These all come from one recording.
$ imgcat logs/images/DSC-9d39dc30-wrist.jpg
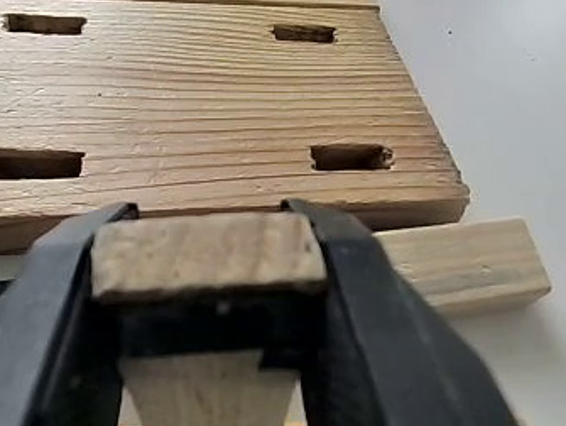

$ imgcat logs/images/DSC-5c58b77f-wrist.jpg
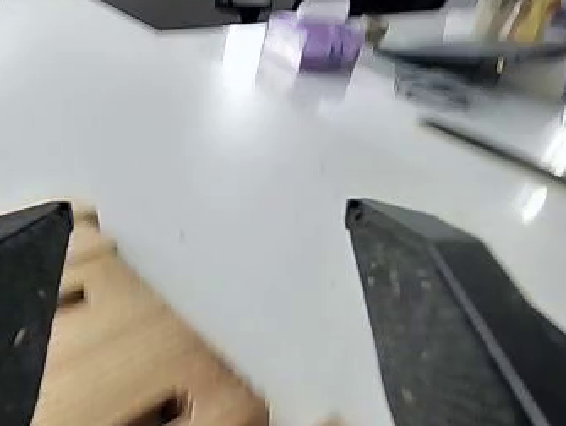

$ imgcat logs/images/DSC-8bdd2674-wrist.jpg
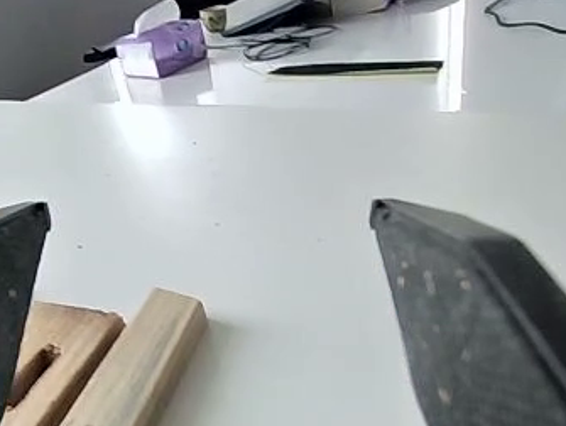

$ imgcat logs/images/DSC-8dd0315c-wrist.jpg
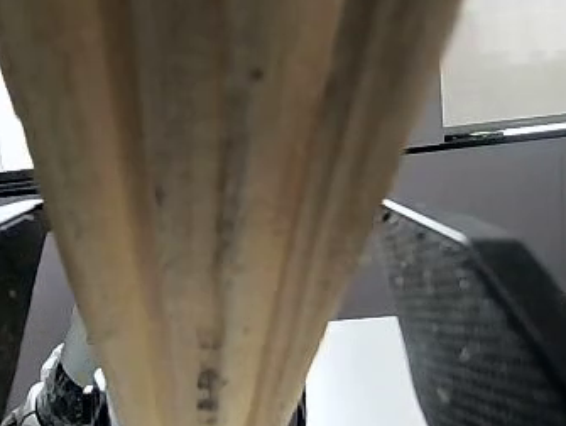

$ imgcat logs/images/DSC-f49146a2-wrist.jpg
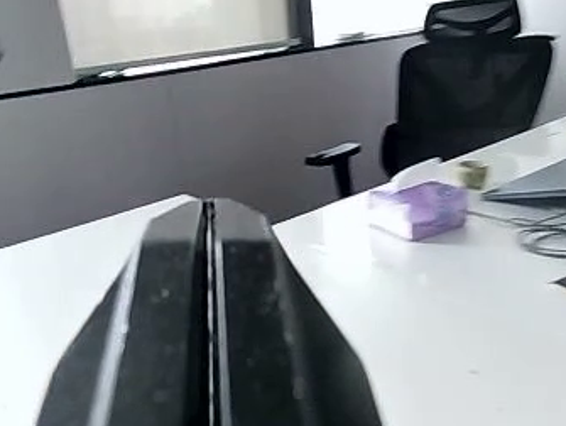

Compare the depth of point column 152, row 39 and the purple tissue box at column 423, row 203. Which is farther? point column 152, row 39
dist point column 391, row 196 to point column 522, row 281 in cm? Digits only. 21.5
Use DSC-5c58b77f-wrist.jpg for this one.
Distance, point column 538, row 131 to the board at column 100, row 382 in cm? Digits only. 66.7
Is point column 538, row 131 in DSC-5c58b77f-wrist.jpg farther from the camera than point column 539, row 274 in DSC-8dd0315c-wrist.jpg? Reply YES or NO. YES.
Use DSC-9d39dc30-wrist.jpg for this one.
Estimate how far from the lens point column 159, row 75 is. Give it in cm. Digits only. 23.3
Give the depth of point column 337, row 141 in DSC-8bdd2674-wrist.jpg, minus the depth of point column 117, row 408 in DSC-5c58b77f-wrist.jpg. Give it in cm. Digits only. 26.0
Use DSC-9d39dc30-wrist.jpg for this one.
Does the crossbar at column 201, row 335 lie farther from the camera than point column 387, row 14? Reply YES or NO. NO.
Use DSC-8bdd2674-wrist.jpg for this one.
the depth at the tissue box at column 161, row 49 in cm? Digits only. 75.5
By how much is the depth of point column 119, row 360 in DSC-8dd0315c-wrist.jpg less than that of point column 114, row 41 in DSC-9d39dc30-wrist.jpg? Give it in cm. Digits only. 15.0
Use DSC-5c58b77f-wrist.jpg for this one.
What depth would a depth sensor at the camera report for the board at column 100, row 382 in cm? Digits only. 23.4
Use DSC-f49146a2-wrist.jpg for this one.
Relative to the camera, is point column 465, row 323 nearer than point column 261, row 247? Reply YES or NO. NO.
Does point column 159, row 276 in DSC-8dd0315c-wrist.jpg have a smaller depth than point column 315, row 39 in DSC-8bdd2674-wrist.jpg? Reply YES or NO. YES.
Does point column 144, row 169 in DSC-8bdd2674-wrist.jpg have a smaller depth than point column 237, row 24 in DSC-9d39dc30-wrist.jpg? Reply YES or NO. NO.
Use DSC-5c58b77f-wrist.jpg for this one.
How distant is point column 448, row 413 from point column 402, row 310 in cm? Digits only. 1.7
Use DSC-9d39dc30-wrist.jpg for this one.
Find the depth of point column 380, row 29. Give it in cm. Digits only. 29.0
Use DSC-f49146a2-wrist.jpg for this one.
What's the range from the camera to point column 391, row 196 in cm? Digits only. 80.7
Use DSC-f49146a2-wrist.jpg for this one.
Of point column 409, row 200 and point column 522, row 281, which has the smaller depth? point column 522, row 281
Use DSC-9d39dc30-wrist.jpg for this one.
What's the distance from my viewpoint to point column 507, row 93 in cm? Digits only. 32.3
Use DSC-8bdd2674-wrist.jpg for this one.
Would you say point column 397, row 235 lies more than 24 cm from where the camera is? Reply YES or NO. NO.
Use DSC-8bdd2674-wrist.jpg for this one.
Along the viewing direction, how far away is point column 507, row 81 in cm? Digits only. 54.6
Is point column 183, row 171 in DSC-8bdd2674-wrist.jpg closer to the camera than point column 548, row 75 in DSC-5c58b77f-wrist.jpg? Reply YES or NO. YES.
